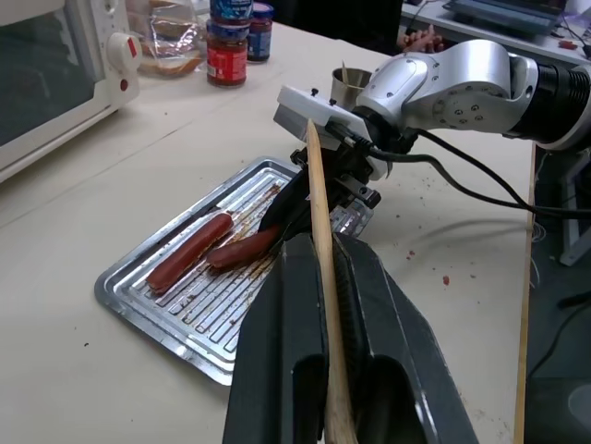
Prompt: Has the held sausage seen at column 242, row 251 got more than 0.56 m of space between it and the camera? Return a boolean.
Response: False

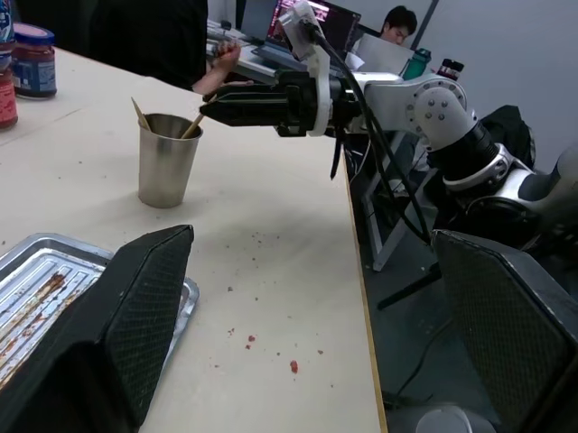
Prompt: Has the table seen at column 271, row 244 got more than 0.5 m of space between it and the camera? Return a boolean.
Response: False

